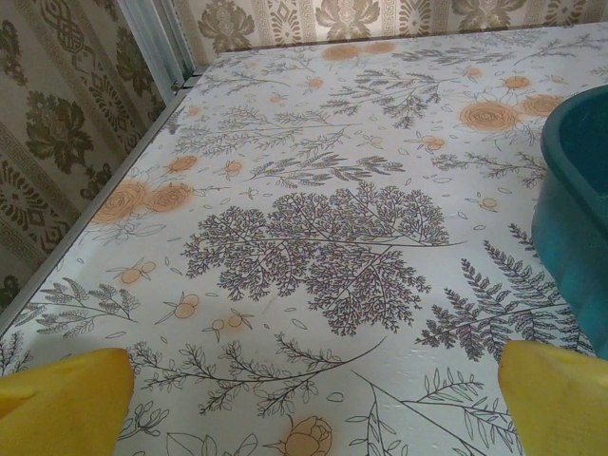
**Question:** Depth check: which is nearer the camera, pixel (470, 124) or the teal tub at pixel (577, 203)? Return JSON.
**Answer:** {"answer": "teal tub at pixel (577, 203)"}

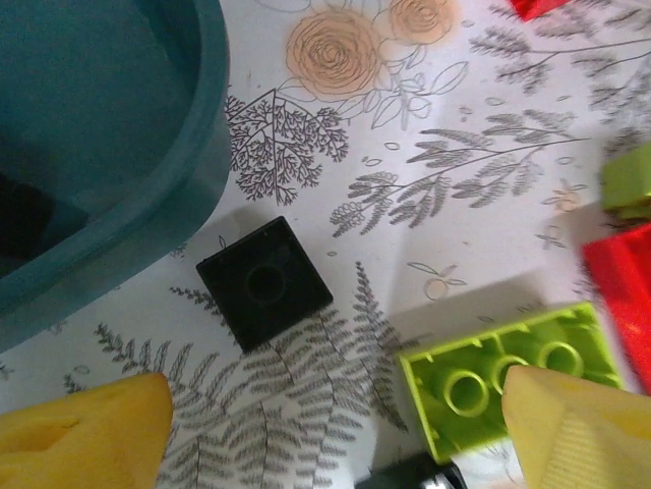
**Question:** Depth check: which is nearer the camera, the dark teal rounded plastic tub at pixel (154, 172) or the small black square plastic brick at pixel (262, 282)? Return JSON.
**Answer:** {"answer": "dark teal rounded plastic tub"}

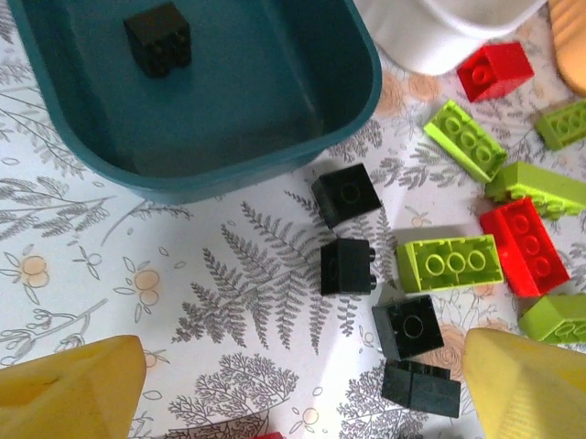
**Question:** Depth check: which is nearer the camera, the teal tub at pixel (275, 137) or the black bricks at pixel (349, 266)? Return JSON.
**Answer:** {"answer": "black bricks"}

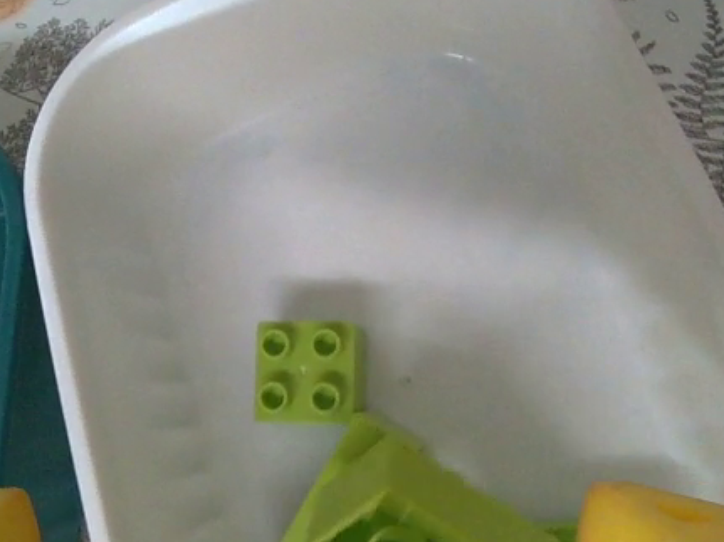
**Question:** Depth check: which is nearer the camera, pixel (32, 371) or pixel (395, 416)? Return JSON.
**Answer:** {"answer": "pixel (32, 371)"}

